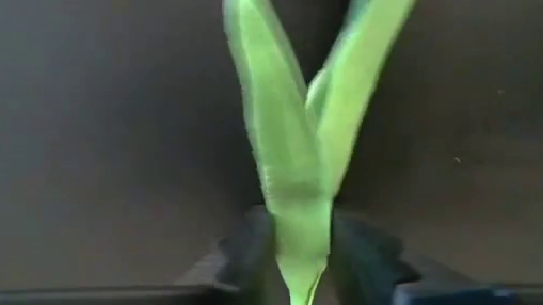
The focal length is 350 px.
Tell me: pixel (272, 70) or pixel (483, 278), which is nearer the camera?
Answer:
pixel (272, 70)
i need the depth for pixel (18, 177)
Report lengths in inches.
Answer:
~4 inches
Please verify whether the lens is less than 2 inches from pixel (69, 43). Answer yes or no.
Answer:
no
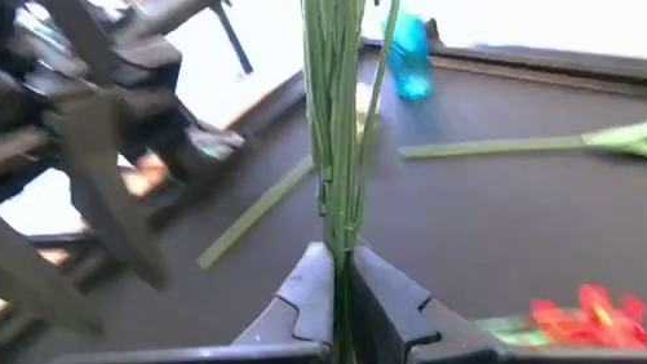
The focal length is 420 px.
Tell me: pixel (311, 276) or pixel (633, 96), which is nearer the camera?
Answer:
pixel (311, 276)
i need the depth for pixel (181, 165)
Report lengths in inches.
Answer:
~23 inches
Please verify whether the lens is less than 35 inches from pixel (459, 265). Answer yes or no.
Answer:
yes
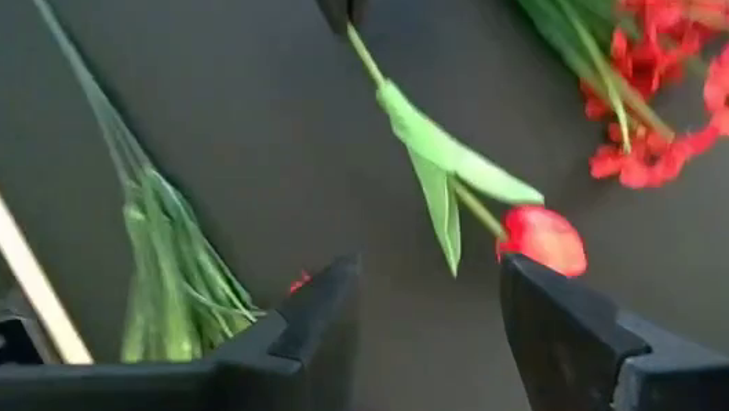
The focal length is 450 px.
Tell me: pixel (25, 10) or pixel (370, 145), which is nearer the camera?
Answer:
pixel (370, 145)
i need the depth for pixel (622, 25)
Report lengths in inches.
Answer:
~8 inches
Please verify whether the lens is less than 25 inches from pixel (347, 197). Answer yes or no.
Answer:
yes
